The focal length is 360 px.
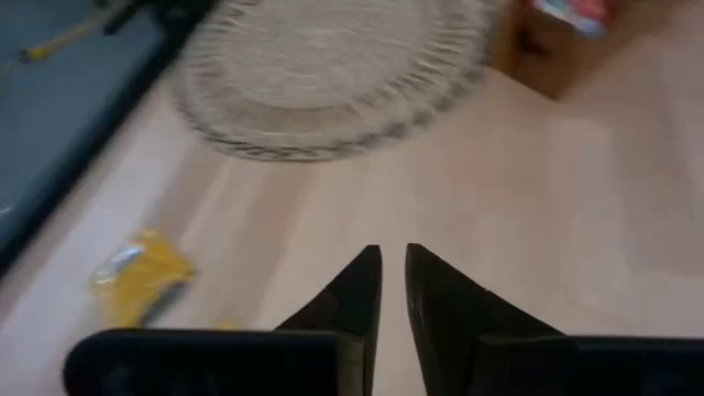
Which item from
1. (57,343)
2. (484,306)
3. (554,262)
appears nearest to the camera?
(484,306)

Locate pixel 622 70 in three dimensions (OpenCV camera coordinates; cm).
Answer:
(24.0, -11.8, 31.7)

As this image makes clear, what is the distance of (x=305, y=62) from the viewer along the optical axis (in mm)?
394

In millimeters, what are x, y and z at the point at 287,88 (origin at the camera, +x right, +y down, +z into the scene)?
(-71, -118, 373)

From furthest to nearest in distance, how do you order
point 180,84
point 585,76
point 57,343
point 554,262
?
point 180,84, point 585,76, point 57,343, point 554,262

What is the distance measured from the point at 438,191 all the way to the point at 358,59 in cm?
18.6

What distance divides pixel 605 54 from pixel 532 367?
363mm

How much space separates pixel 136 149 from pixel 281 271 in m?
0.225

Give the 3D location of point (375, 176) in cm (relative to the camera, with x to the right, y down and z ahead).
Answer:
(1.7, -2.1, 29.9)

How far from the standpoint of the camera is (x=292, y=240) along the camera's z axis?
27.8cm

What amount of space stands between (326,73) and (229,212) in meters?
0.181

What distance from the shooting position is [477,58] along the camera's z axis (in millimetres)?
353

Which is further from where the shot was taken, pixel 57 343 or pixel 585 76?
pixel 585 76

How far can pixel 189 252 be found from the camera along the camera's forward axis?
0.286 meters

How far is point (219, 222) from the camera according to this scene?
11.74 inches

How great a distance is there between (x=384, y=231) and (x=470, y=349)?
0.207 metres

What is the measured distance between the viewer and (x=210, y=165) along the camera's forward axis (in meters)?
0.336

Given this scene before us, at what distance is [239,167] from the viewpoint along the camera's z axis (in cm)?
32.9

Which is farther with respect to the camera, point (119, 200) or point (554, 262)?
point (119, 200)

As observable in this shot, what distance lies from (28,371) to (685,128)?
0.523 meters

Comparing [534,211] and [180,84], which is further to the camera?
[180,84]

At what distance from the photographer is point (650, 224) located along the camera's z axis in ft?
0.785

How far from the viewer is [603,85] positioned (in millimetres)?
312
